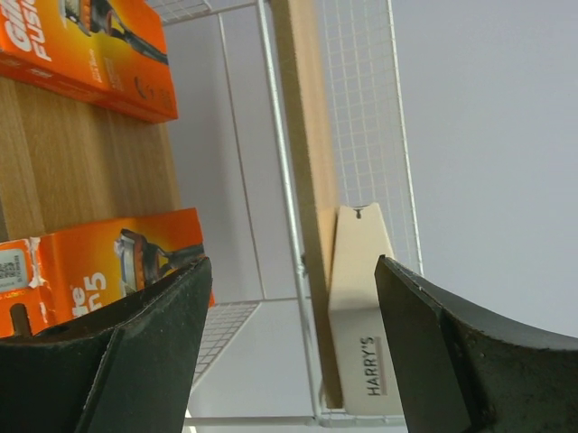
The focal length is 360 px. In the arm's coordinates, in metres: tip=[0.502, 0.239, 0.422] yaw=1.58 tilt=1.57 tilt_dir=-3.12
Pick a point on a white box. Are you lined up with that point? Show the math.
White box: pixel (362, 239)
Where the gripper would land if lowered vertically: (29, 298)
Offset right in the picture: about 0.064 m
Offset up in the picture: about 0.056 m
Picture right, in the arm's axes = (cos(yaw), sin(yaw)) = (cos(1.58), sin(1.58)) = (-0.009, 1.000)
Picture up, in the arm's axes = (-sin(yaw), cos(yaw)) = (-1.000, -0.009)
Move = offset right * picture right + offset up * picture up = 0.064 * (-0.009, 1.000) + 0.056 * (-1.000, -0.009) = (-0.057, 0.063) m
Goal = tip + move = (0.502, 0.239) + (-0.057, 0.063) = (0.445, 0.302) m
Distance to move = sqrt((-0.057)^2 + 0.063^2) = 0.085 m
Lined up (within 0.02 m)? 0.085 >= 0.02, so no
